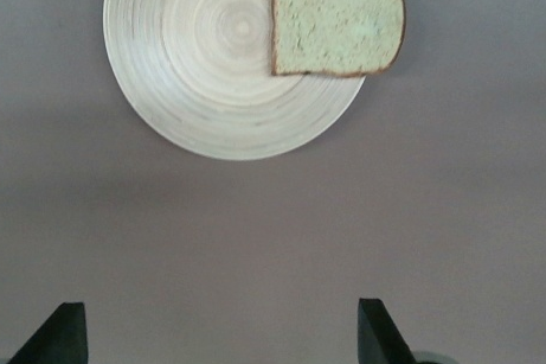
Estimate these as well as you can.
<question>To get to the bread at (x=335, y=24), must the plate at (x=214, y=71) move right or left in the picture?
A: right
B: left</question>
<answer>A</answer>
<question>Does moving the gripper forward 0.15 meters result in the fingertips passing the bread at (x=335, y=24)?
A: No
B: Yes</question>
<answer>A</answer>
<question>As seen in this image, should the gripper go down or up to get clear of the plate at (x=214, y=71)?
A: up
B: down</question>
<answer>B</answer>
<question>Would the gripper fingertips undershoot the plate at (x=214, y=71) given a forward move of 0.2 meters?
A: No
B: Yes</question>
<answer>B</answer>
